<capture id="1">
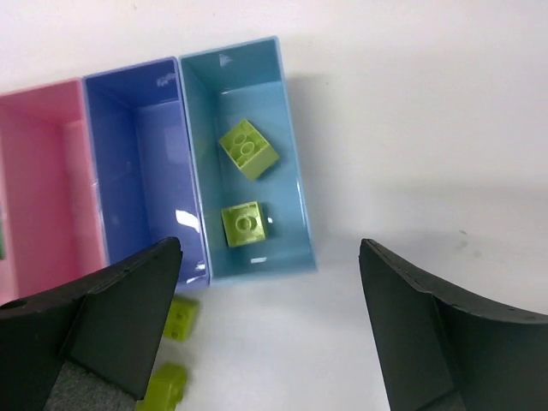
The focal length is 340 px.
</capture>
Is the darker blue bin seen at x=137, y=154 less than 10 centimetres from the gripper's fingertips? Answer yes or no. No.
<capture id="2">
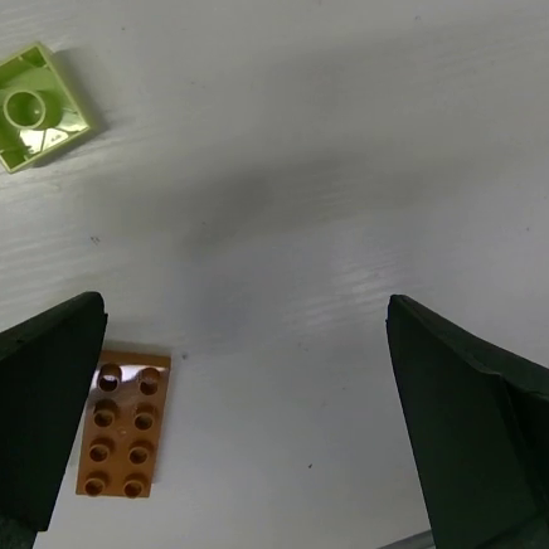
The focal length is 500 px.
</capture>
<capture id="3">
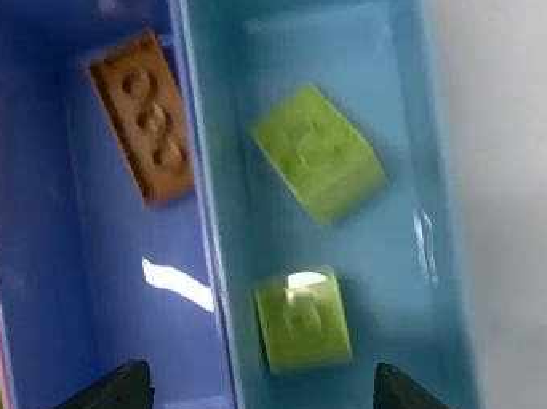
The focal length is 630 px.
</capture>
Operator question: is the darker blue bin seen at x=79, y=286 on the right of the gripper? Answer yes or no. No.
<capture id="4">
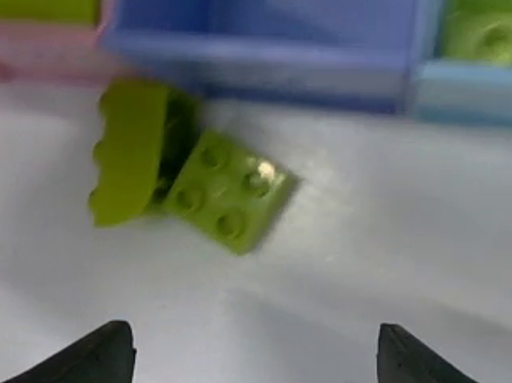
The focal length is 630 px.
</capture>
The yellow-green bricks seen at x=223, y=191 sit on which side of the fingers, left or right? Left.
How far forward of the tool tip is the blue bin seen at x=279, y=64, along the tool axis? 4.8 centimetres.
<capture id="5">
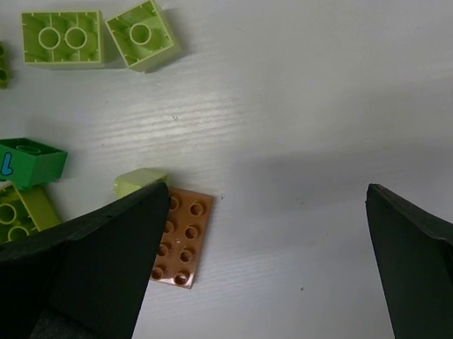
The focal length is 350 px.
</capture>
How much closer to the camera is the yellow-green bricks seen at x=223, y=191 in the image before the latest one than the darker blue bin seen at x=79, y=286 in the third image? 5.4 centimetres.
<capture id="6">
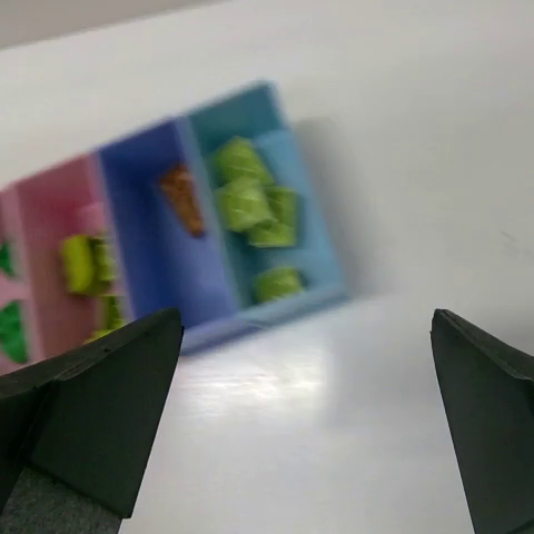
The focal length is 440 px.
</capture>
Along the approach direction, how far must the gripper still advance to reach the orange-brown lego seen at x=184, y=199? 19.8 centimetres.
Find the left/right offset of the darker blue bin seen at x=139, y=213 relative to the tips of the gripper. 14.3 centimetres to the left.
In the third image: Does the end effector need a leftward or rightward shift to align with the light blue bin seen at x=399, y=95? Right.
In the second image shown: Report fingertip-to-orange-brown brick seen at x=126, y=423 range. 9.5 centimetres.
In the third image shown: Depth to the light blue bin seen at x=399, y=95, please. 25.0 centimetres.
